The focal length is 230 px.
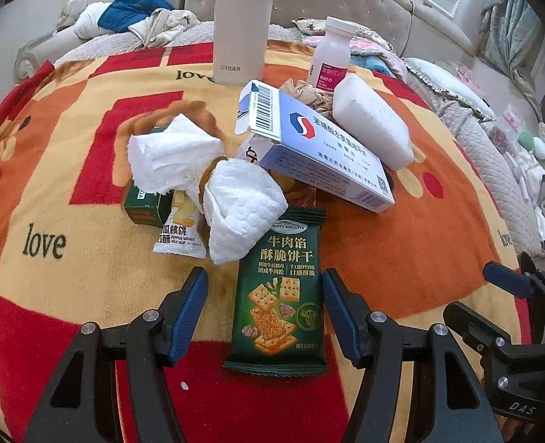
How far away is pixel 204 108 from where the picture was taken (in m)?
0.20

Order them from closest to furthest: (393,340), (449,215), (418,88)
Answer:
(393,340) < (449,215) < (418,88)

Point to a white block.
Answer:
(372, 125)

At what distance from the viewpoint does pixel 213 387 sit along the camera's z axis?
0.09 metres

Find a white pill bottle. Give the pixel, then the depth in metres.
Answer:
(332,56), 0.217 metres

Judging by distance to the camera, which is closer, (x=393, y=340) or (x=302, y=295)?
(x=393, y=340)

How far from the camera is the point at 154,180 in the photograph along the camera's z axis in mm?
99

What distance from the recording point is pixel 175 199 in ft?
0.40

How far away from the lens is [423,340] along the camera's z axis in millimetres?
65

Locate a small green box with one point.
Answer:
[144,208]

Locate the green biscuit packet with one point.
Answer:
(280, 298)

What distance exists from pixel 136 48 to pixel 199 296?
117.1 cm

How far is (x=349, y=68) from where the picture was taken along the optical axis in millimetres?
346

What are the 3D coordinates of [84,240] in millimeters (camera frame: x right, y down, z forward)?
(-125, 13, 113)

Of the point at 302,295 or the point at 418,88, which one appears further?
the point at 418,88

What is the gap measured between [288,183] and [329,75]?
0.667 feet

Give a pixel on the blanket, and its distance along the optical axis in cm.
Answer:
(396,257), 14.6 cm

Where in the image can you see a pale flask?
(241, 29)

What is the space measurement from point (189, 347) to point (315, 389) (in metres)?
0.07

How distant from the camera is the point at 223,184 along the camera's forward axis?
0.338ft

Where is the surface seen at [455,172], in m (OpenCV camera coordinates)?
(0.238, -0.062, 0.219)

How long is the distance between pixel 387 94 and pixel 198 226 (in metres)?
0.38

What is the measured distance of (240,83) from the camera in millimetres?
225
